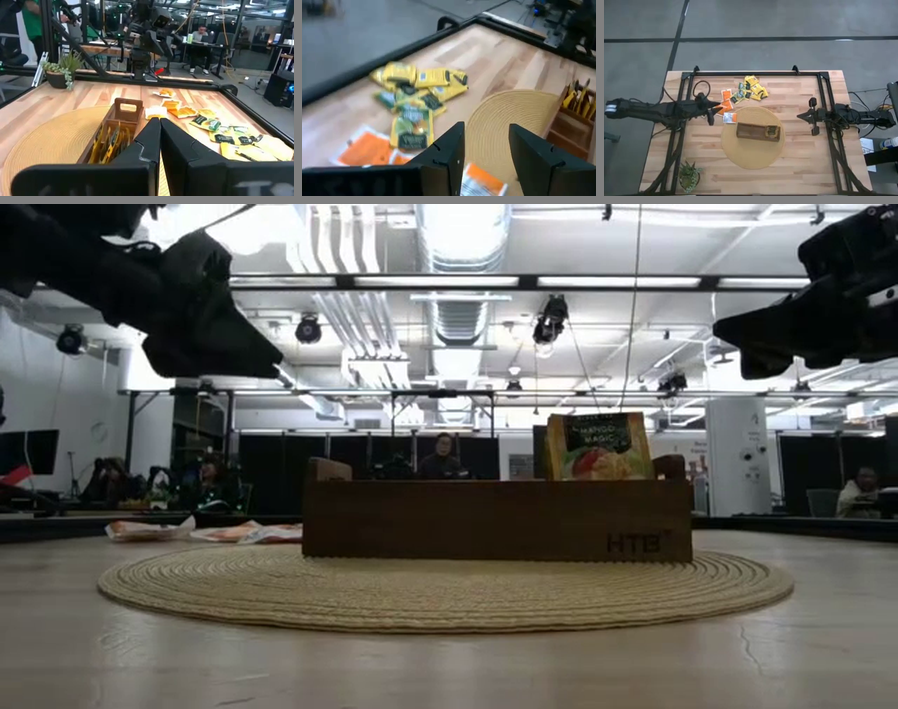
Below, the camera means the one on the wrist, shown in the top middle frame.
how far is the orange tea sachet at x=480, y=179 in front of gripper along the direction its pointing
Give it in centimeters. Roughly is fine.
10
